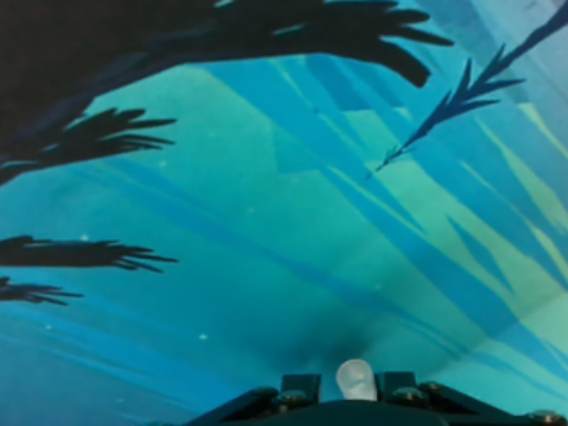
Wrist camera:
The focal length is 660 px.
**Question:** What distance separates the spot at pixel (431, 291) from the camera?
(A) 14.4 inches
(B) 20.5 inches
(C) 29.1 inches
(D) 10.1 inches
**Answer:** (D)

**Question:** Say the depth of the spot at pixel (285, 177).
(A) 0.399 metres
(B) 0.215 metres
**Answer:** (B)

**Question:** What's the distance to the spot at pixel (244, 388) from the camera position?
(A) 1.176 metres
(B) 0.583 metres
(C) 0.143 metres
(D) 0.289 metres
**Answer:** (D)

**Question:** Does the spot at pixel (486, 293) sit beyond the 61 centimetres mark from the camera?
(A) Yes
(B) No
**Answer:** (B)

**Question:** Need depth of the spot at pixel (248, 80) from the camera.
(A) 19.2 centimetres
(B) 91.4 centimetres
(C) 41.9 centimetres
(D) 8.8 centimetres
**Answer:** (A)

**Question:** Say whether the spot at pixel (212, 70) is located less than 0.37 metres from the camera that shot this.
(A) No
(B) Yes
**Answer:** (B)

